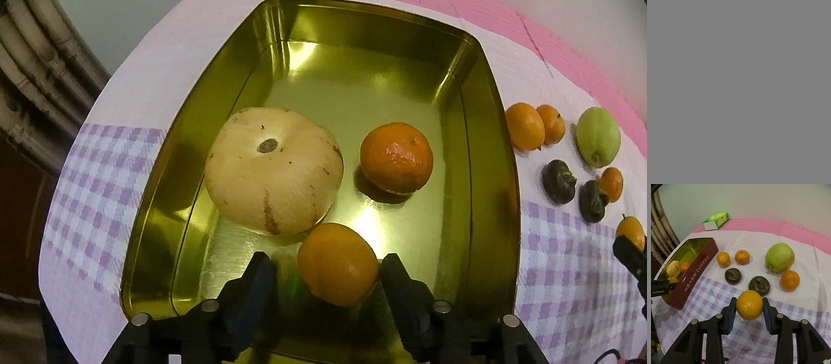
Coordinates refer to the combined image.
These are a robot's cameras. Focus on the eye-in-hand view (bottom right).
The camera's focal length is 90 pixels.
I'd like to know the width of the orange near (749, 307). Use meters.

Roughly 0.035m

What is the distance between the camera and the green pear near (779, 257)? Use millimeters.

Roughly 156mm

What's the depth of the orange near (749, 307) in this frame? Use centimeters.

Roughly 9.5cm

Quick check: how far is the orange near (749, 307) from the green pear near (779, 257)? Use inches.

Roughly 4.4in

